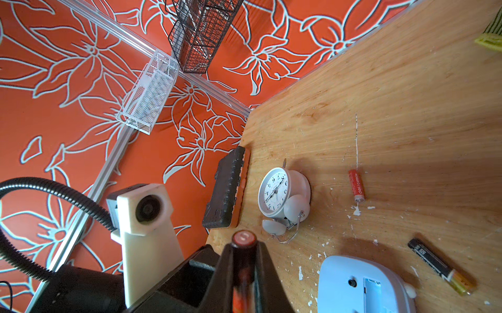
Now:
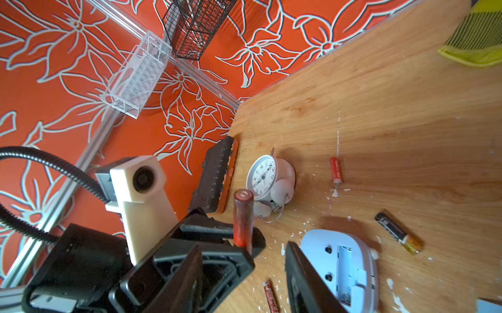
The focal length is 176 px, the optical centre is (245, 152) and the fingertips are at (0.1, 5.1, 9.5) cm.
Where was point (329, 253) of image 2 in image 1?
[354, 287]
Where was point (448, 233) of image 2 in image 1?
out of view
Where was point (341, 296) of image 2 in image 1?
out of view
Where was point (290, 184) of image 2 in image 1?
[305, 200]
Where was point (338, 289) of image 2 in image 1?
out of view
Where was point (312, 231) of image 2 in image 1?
[331, 258]
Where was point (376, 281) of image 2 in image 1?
out of view
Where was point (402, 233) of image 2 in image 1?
[445, 267]
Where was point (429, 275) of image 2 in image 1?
out of view
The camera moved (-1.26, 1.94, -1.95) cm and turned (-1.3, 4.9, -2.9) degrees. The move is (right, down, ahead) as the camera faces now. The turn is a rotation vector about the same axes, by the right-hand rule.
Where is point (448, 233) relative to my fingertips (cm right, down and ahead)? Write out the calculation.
Match in image 1: out of view, so can't triangulate
Estimated depth ≈ 18.6 cm
Right of the camera ≈ 21.5 cm
Down from the camera ≈ 8.0 cm
Offset = (right, down, depth) − fingertips = (21.5, 8.0, 18.6) − (0.1, 5.1, 9.5) = (21.4, 2.9, 9.1) cm
Between the fingers? no
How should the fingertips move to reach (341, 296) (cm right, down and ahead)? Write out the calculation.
Match in image 1: out of view, so can't triangulate
Estimated depth ≈ 21.0 cm
Right of the camera ≈ 11.5 cm
Down from the camera ≈ 16.1 cm
Offset = (right, down, depth) − fingertips = (11.5, 16.1, 21.0) − (0.1, 5.1, 9.5) = (11.4, 11.0, 11.5) cm
Between the fingers? no
